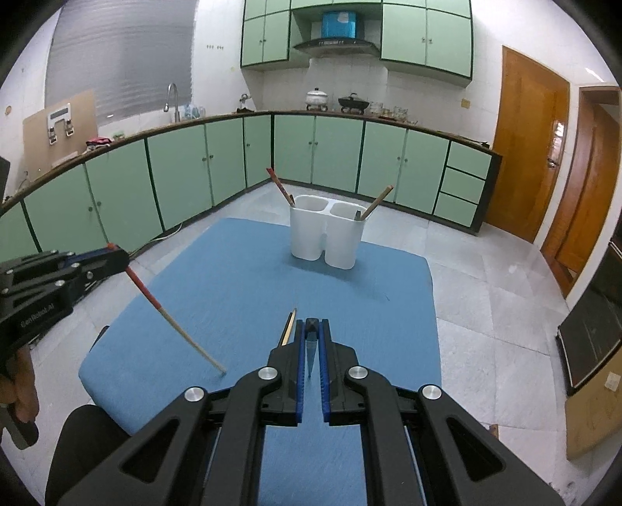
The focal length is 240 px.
(1) What's the range from the camera to pixel (199, 365)? I need it in centimetres.
Solution: 30.6 cm
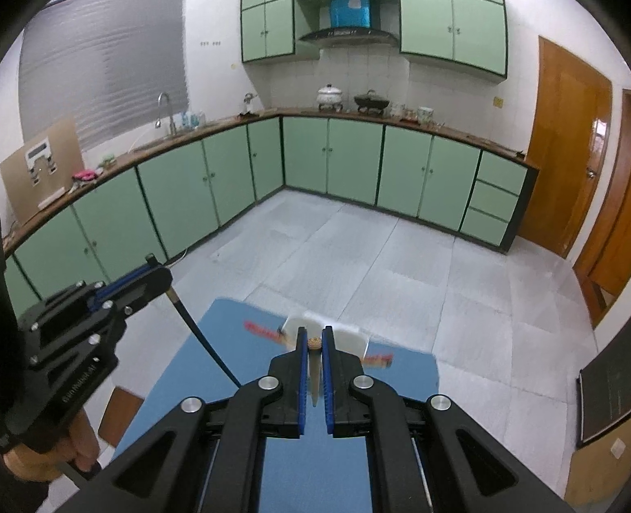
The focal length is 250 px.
(2) What's the range from the camera to pixel (459, 155)? I need it in centimetres.
Solution: 146.1 cm
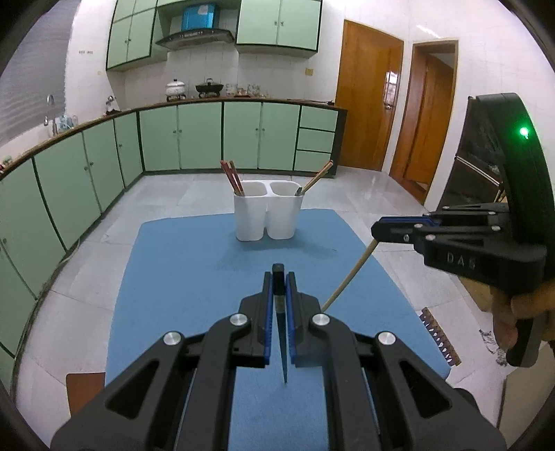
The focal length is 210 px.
(3) What's the range from the camera to pixel (221, 342)? I need it in centimetres.
Solution: 6.5 cm
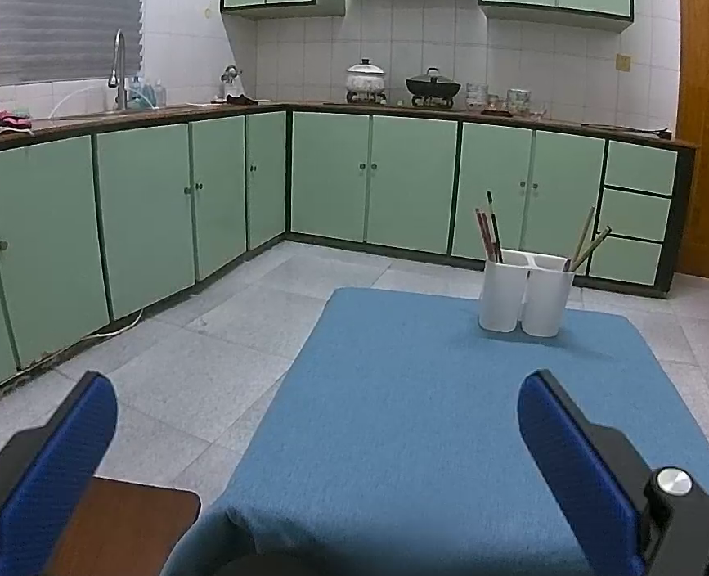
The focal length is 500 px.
(4) What's the range from the camera to pixel (190, 494)? I need it in centimetres.
Solution: 77.2 cm
